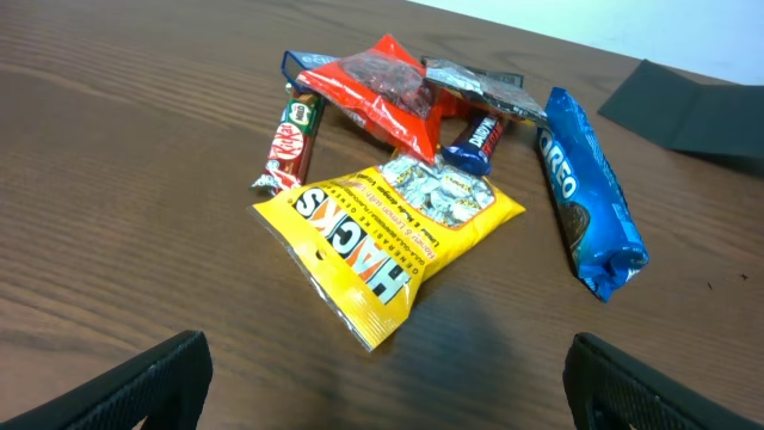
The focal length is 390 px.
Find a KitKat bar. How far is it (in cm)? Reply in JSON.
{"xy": [284, 173], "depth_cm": 27.1}
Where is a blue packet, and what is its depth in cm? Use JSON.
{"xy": [299, 60], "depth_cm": 31.7}
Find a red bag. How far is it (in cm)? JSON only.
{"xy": [370, 83], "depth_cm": 28.8}
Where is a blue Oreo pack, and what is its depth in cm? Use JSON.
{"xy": [609, 252], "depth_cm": 24.6}
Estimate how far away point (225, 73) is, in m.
0.367
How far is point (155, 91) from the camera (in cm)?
33.5
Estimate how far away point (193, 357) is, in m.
0.090
